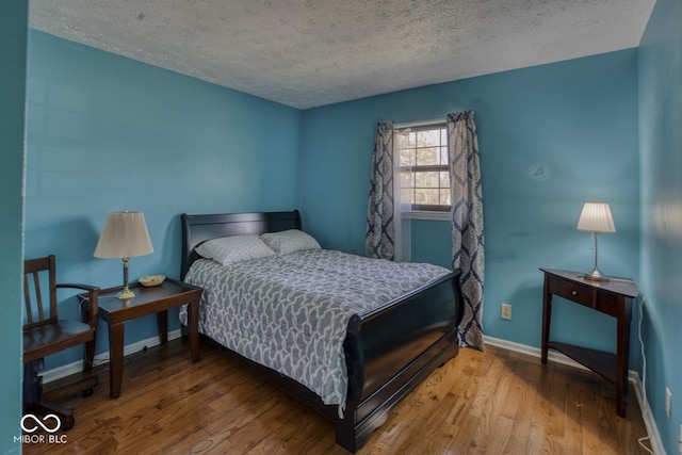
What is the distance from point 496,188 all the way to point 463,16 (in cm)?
149

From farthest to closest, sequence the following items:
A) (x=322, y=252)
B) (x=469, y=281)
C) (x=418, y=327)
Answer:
(x=322, y=252) → (x=469, y=281) → (x=418, y=327)

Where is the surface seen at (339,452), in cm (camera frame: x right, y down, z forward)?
(-1, 119, 178)

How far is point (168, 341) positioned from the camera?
3098 millimetres

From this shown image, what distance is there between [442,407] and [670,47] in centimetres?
230

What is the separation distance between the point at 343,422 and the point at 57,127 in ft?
9.07

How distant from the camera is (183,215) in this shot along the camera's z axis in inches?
123

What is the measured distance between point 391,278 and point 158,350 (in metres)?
2.14

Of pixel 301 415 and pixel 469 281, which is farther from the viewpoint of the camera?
pixel 469 281

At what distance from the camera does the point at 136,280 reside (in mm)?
2887

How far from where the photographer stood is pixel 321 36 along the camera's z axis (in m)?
2.36

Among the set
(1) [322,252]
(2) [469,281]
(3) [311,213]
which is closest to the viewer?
(2) [469,281]

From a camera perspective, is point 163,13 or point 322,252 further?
point 322,252

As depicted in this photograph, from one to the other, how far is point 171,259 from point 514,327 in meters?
3.18

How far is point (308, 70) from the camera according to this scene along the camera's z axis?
3016 millimetres

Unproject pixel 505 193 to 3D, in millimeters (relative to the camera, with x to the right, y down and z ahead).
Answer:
(1464, -303, 2977)

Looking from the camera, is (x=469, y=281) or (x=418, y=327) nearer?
(x=418, y=327)

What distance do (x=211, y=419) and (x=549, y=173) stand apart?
3068 mm

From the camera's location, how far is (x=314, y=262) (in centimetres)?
311

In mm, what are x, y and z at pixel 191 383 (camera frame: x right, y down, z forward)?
(-1085, 1127, 2426)

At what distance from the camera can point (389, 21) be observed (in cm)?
214

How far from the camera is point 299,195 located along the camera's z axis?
444 centimetres

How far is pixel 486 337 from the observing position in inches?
123
